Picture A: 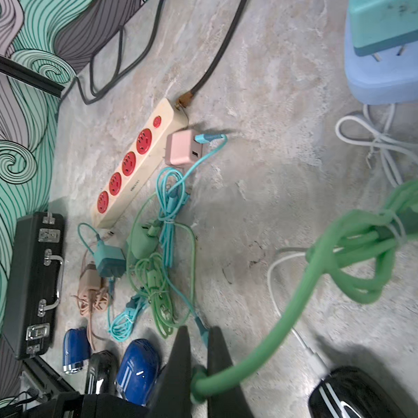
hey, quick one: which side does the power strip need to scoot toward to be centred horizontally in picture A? right
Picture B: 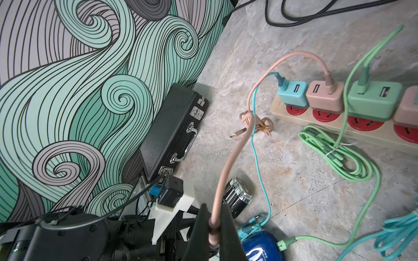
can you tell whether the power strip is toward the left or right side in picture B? right
